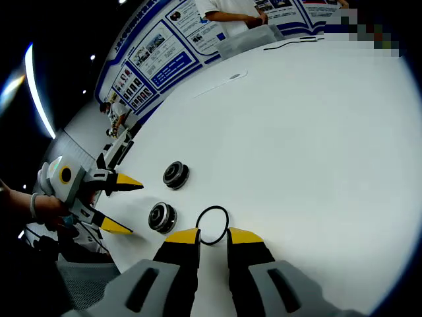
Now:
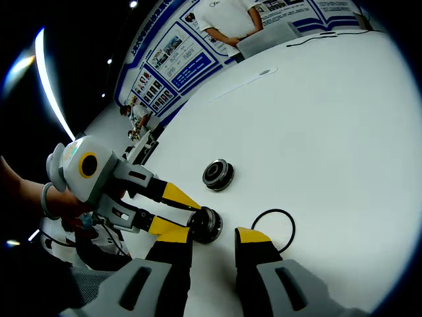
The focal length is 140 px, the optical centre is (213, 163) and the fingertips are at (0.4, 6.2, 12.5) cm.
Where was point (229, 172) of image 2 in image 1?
[183, 173]
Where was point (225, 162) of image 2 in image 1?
[180, 164]
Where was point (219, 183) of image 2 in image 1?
[175, 182]
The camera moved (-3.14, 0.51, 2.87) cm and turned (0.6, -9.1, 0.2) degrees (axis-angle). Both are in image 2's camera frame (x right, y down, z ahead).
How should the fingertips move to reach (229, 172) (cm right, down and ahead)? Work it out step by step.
Same point in image 1: (183, 173)
Lens distortion: small
With the camera's turn undone = (183, 173) rotated by (-0.6, 9.1, -0.2) degrees = (206, 174)
Parallax in x = 206 - 229 = -23 px
Pixels from centre = 206 - 213 = -7 px
Depth = (focal length · move right - pixels from centre · move ahead) / parallax = (140 · (-3.14) - (-7) · 2.87) / (-23) = (-439.6 - (-20.09)) / (-23) = -419.51 / (-23) = 18.2 cm
Right of the camera = (x - centre x) · depth / focal length = (229 - 213) · 18.2 / 140 = 2.1 cm
Down from the camera = (y - centre y) · depth / focal length = (172 - 163) · 18.2 / 140 = 1.2 cm
Offset = (right, down, depth) - fingertips = (2.1, 1.2, 18.2) - (0.4, 6.2, 12.5) = (1.7, -5.0, 5.7) cm
If I closed now, would that point be between the fingertips? no
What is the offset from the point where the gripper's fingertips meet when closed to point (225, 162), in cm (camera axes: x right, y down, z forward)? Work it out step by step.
Same point in image 1: (180, 164)
Lens distortion: small
With the camera's turn undone = (180, 164) rotated by (-0.6, 9.1, -0.2) degrees = (203, 166)
Parallax in x = 203 - 225 = -22 px
Pixels from centre = 203 - 213 = -10 px
Depth = (focal length · move right - pixels from centre · move ahead) / parallax = (140 · (-3.14) - (-10) · 2.87) / (-22) = (-439.6 - (-28.7)) / (-22) = -410.9 / (-22) = 18.7 cm
Right of the camera = (x - centre x) · depth / focal length = (225 - 213) · 18.7 / 140 = 1.6 cm
Down from the camera = (y - centre y) · depth / focal length = (162 - 163) · 18.7 / 140 = -0.1 cm
Offset = (right, down, depth) - fingertips = (1.6, -0.1, 18.7) - (0.4, 6.2, 12.5) = (1.2, -6.3, 6.2) cm
If I closed now, would that point be between the fingertips? no
